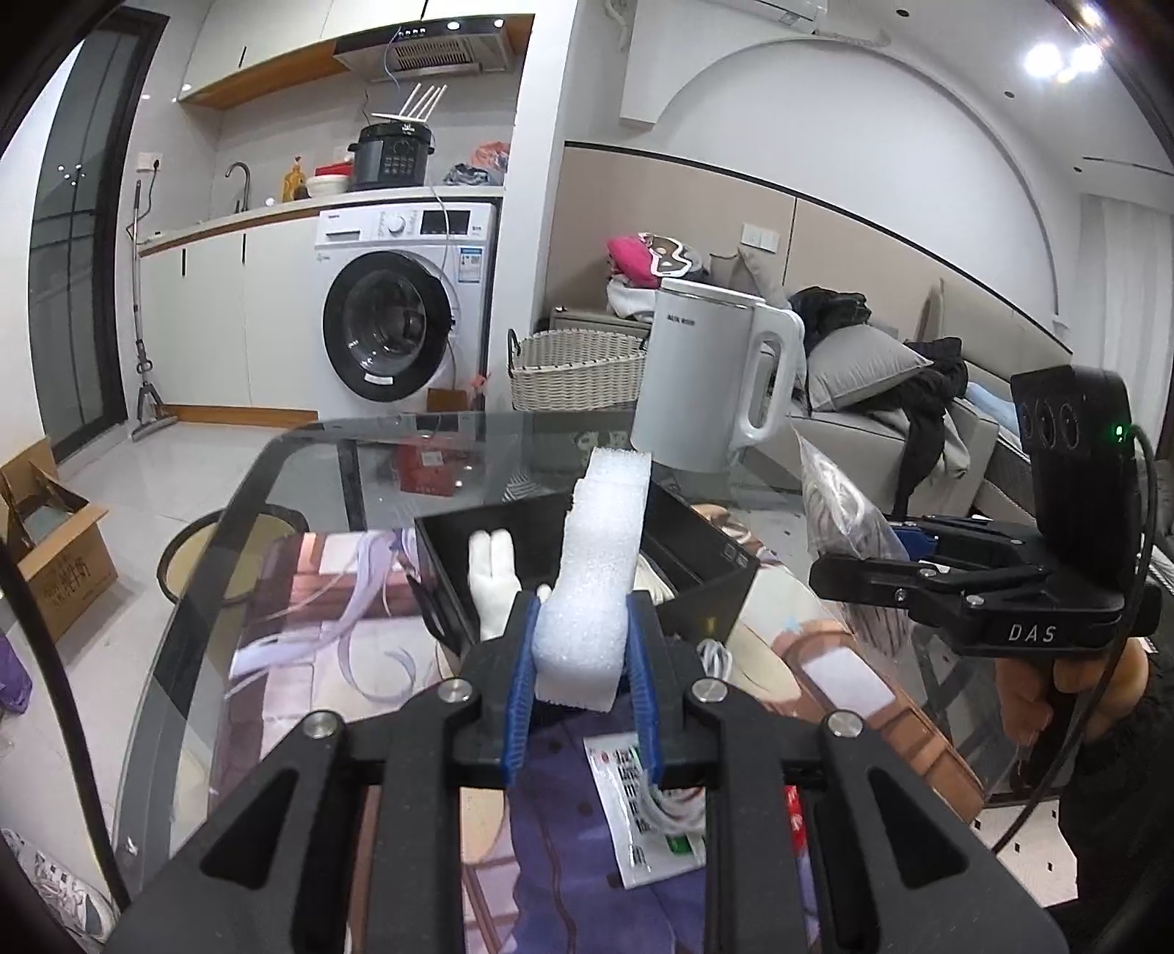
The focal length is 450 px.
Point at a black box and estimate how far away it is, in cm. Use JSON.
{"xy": [703, 564], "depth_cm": 29.9}
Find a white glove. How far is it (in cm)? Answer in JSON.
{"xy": [495, 584], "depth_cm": 25.4}
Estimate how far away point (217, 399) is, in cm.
146.0
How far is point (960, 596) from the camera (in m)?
0.119
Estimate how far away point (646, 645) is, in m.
0.097
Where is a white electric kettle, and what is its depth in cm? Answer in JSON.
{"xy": [695, 405], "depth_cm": 51.9}
